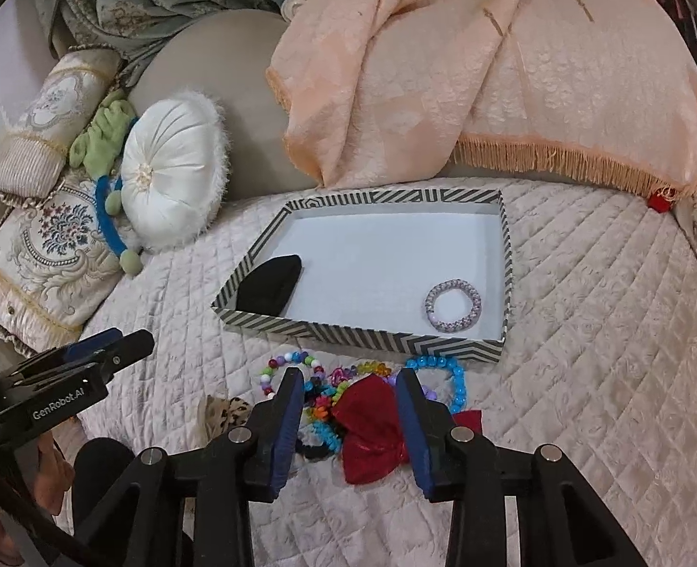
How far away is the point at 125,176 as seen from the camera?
592 mm

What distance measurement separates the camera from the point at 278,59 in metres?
0.449

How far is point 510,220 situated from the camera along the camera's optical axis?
0.346 m

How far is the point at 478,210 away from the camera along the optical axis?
0.366 metres

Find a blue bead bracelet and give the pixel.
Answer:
[457,379]

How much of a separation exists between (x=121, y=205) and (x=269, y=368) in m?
0.714

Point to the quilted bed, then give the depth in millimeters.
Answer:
[587, 345], 206 millimeters

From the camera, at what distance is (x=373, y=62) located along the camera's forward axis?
39.1 centimetres

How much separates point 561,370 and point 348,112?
0.458 meters

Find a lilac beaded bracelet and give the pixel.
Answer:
(453,306)

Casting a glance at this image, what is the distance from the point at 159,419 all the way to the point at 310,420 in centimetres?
20.6

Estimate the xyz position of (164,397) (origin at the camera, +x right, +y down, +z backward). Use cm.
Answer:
(-22.9, 13.8, -30.6)

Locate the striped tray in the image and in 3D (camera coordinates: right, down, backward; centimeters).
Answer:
[361,332], at (1.2, 4.2, -25.6)

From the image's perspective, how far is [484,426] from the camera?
196mm

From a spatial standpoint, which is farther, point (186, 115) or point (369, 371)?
point (186, 115)

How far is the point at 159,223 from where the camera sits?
22.25 inches

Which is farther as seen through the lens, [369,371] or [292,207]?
[292,207]

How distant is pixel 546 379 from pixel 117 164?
42.20 inches

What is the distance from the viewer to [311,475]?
205 millimetres

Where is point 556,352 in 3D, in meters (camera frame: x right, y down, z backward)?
(0.183, 0.058, -0.215)

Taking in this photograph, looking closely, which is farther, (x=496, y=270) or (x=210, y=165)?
(x=210, y=165)

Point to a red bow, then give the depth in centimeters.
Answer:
[369, 435], 19.3 centimeters
